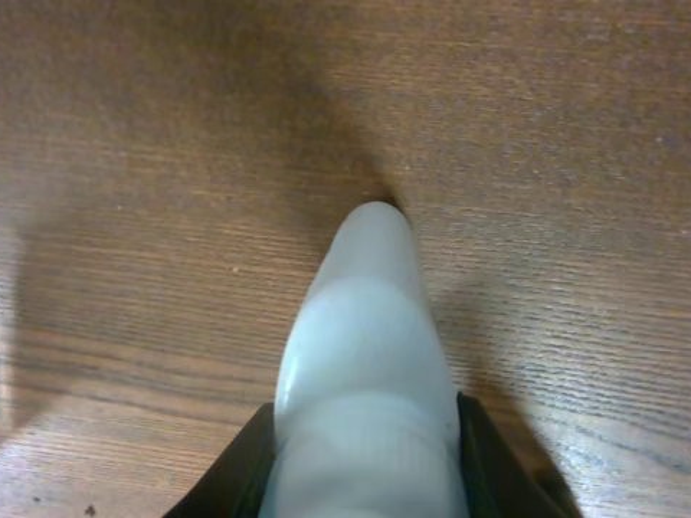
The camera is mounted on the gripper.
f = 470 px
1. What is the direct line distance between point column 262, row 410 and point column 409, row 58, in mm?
118 millimeters.
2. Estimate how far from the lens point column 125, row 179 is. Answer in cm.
16.6 centimeters.
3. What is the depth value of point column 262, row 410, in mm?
85 millimeters.
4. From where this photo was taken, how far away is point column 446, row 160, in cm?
15.7 centimeters.
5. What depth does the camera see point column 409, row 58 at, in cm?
14.9 centimeters.
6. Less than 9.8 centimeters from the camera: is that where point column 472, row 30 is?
No.
